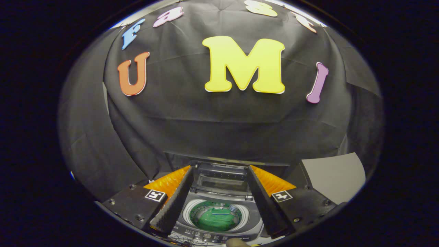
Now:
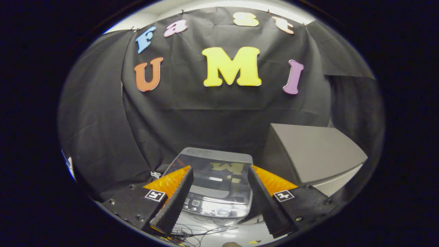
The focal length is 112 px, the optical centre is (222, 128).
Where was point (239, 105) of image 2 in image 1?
[252, 117]
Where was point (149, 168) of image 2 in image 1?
[147, 177]
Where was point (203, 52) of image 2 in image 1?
[205, 42]
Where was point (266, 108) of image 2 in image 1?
[284, 120]
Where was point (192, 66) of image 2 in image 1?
[189, 62]
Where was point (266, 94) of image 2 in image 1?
[286, 104]
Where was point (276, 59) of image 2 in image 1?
[303, 60]
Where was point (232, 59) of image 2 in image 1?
[246, 53]
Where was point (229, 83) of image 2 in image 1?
[242, 87]
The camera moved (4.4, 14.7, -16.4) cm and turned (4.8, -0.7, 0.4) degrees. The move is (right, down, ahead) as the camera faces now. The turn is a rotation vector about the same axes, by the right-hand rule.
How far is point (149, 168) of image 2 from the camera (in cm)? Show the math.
Same point in image 1: (147, 177)
Lens distortion: too large to triangulate
Depth by eye ≈ 94.8 cm
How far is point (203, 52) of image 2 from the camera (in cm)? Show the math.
Same point in image 1: (205, 42)
Lens distortion: too large to triangulate
Depth by eye ≈ 53.0 cm
